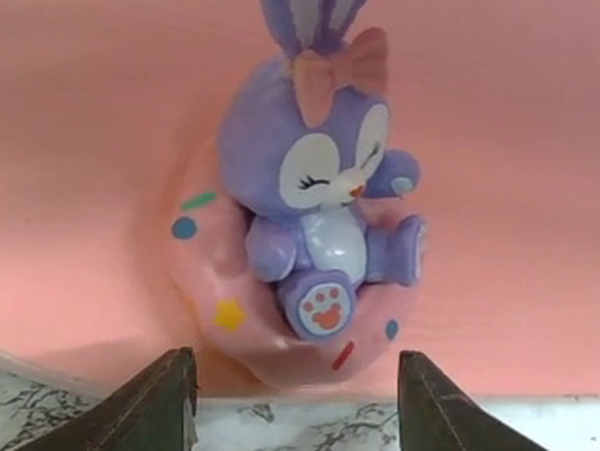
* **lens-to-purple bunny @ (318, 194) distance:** 6 inches
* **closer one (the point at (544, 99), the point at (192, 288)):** the point at (192, 288)
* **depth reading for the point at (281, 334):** 6 inches
